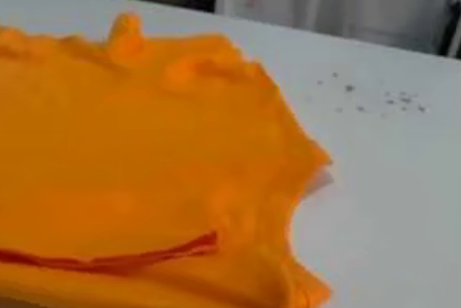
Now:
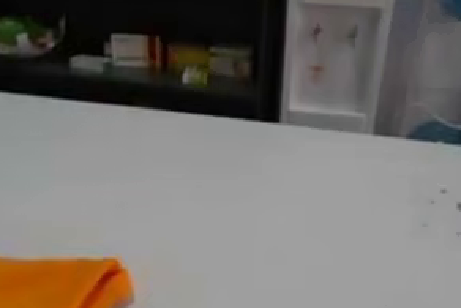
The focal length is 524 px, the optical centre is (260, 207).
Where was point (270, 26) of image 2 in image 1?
out of view
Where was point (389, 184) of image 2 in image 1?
[280, 65]
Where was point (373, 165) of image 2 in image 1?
[268, 49]
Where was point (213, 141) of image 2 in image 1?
[100, 15]
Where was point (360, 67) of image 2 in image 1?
out of view
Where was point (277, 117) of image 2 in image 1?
hidden
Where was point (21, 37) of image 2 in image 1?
out of view
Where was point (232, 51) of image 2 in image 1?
out of view
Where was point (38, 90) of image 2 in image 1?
out of view
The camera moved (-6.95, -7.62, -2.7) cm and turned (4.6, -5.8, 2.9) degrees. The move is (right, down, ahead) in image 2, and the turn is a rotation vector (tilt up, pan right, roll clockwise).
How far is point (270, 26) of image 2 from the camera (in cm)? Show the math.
In image 1: out of view, so can't triangulate
Estimated depth ≈ 160.5 cm
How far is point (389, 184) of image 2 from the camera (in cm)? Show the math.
In image 1: (280, 65)
Lens distortion: small
Corrected for the turn = (280, 65) rotated by (-4.6, 5.8, -2.9) degrees = (327, 106)
Shift in y = 106 − 184 = -78 px
Pixels from centre = 106 − 207 = -101 px
Depth = (focal length × move down − pixels from centre × move ahead) / shift = (524 × (-7.62) − (-101) × (-2.7)) / (-78) = (-3992.88 − 272.7) / (-78) = -4265.58 / (-78) = 54.7 cm
